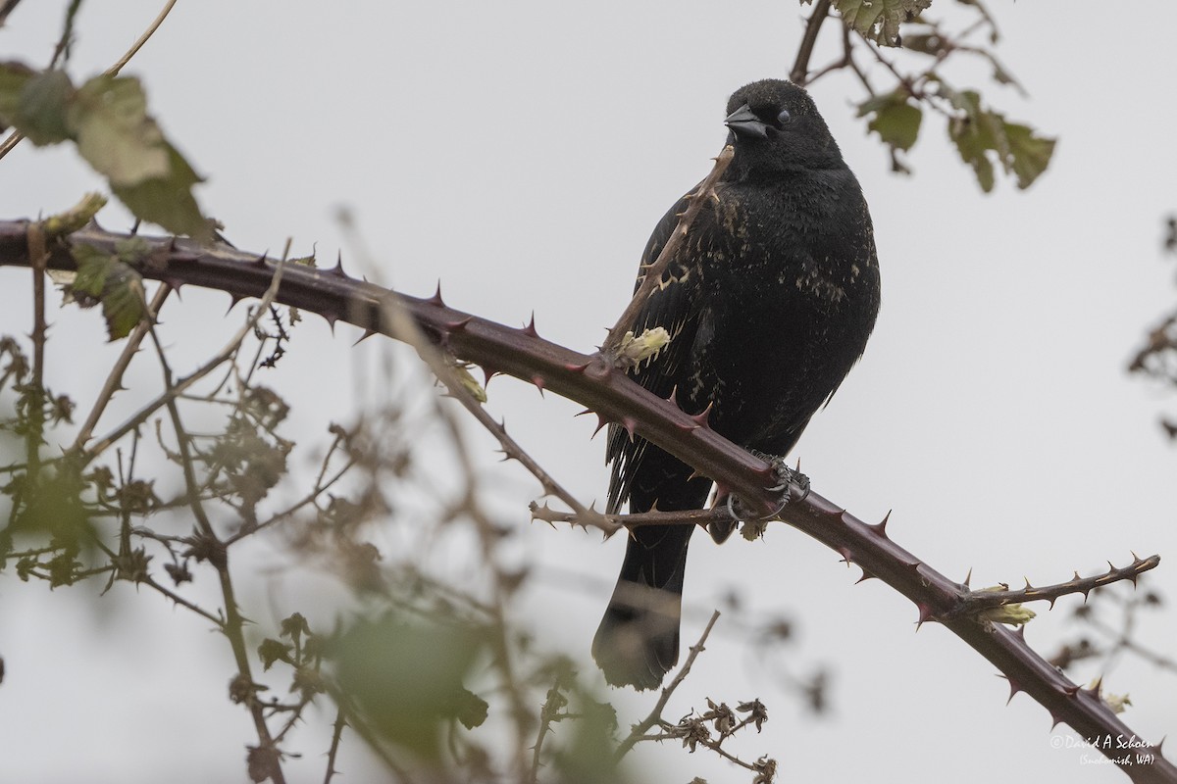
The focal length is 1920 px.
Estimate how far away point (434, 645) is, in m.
0.544
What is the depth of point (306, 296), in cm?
77.6
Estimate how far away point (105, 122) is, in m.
0.649
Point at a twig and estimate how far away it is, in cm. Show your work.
Location: (36, 353)
Endpoints: (34, 479), (39, 223)
Size in pixels = √((39 - 34)² + (479 - 223)²) = 256 px
Physical size ≈ 8.9 cm
Depth = focal length × physical size / size in pixels = 1920 × 8.9 / 256 = 66.8 cm
